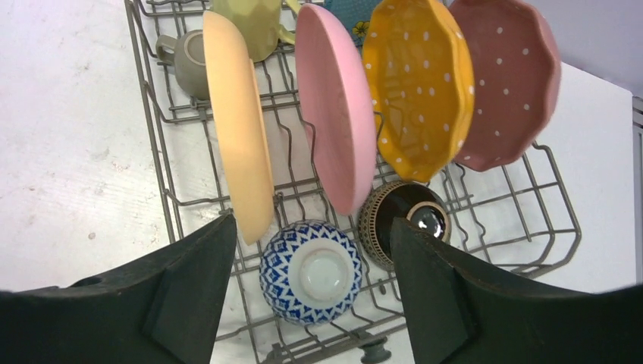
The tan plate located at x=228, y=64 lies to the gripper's left.
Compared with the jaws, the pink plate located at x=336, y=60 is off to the right.
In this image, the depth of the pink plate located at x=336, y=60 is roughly 23 cm.
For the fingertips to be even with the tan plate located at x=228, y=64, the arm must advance 11 cm.
